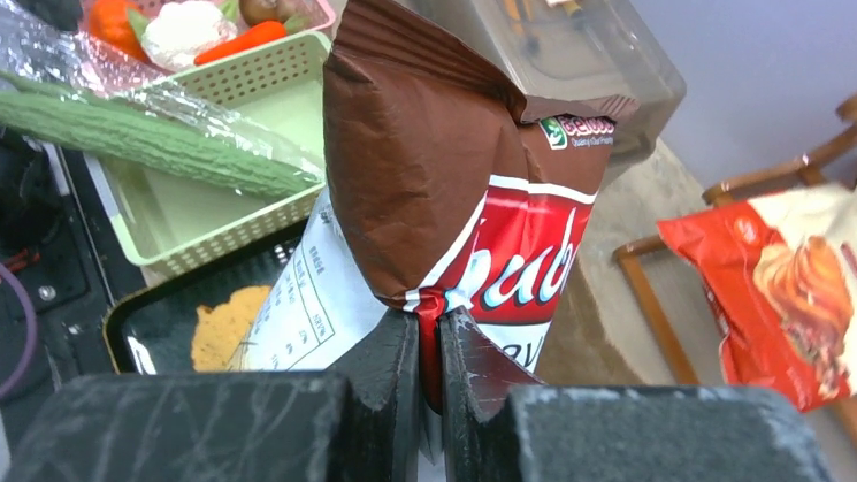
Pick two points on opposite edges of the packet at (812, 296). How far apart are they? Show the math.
True span ≈ 17.6 cm
Edge pixels: (780, 193), (844, 396)
Span in pixels = √((844 − 780)² + (396 − 193)²) = 213 px
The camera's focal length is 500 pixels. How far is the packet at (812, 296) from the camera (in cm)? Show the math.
Distance from the camera = focal length × true span ÷ span in pixels = 500 × 17.6 ÷ 213 = 41.3 cm
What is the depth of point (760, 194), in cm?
51.8
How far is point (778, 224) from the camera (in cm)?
43.9
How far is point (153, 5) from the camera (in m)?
0.690
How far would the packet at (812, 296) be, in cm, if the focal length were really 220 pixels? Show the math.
Distance from the camera = focal length × true span ÷ span in pixels = 220 × 17.6 ÷ 213 = 18.2 cm
